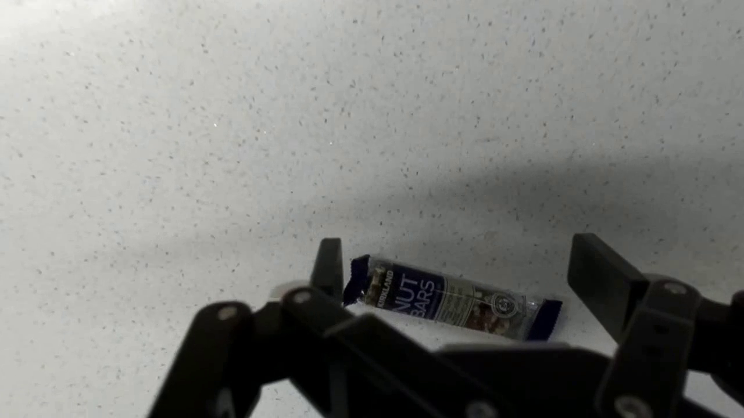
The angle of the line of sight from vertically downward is 18°.
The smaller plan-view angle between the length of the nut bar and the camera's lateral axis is 13°.
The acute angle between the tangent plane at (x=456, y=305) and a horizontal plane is 5°.
